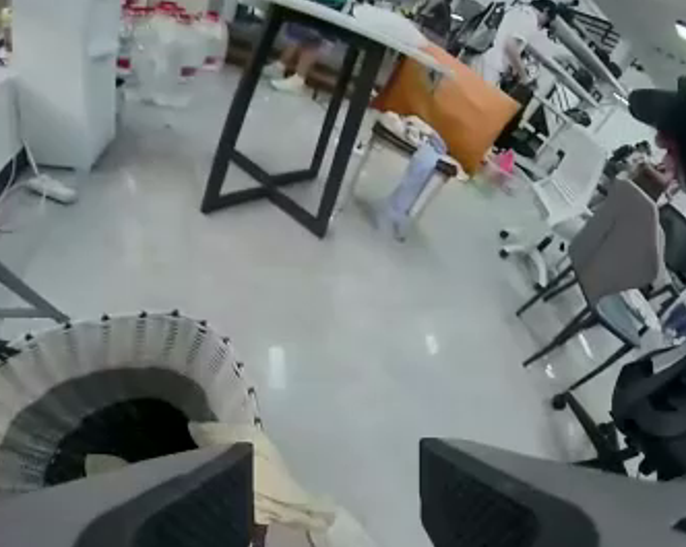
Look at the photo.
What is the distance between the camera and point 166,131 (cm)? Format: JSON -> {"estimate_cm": 135.0}
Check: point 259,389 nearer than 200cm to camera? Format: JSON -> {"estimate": true}
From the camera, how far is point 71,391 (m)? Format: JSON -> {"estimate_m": 0.359}
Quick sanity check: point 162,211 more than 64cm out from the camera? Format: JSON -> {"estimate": true}
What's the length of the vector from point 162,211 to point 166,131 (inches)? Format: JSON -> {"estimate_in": 25.2}
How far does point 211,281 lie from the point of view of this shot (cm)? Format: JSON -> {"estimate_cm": 90.4}
